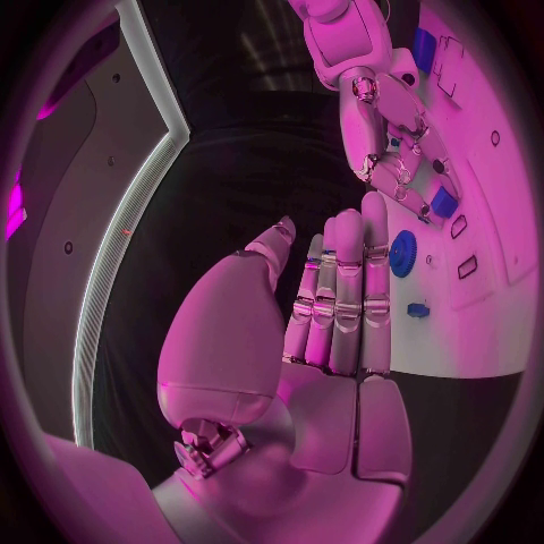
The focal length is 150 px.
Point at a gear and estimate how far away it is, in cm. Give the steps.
Location: (402, 253)
Opposite edges: (403, 230), (403, 277)
Size in the image = 277 - 230 = 47 px
Actual size ≈ 6.1 cm
Depth = focal length * actual size / size in the image = 150 * 6.1 / 47 = 19.5 cm
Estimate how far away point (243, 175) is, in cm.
87.9
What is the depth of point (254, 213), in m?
0.778
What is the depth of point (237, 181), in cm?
87.0
